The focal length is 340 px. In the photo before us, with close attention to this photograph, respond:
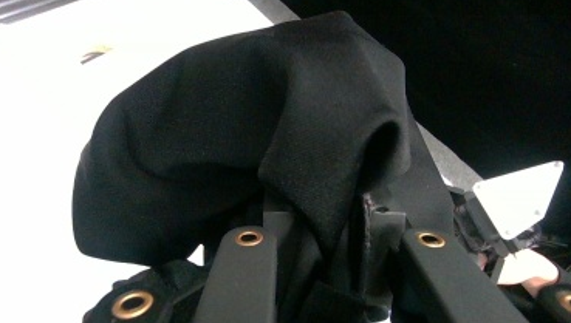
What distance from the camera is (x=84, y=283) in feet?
0.97

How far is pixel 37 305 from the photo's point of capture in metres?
0.28

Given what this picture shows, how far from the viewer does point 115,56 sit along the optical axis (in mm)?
406

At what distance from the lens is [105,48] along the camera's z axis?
0.42 meters

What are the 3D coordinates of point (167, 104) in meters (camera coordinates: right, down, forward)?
(-0.037, -0.018, 0.107)

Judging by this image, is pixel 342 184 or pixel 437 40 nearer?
pixel 342 184

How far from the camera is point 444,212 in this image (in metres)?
0.11

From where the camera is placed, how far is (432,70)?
4.135ft

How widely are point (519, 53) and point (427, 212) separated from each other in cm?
126.8

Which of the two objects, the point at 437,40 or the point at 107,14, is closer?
the point at 107,14

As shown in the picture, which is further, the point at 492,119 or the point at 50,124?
the point at 492,119

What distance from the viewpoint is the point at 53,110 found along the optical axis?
13.70 inches

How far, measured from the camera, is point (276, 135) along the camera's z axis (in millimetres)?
84

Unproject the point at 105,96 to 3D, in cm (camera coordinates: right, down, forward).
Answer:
(-20.2, -7.3, 37.9)

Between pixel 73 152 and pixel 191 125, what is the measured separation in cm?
30.3

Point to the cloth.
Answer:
(271, 125)

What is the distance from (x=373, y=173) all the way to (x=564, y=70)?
132.2cm

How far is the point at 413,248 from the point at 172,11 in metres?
0.52
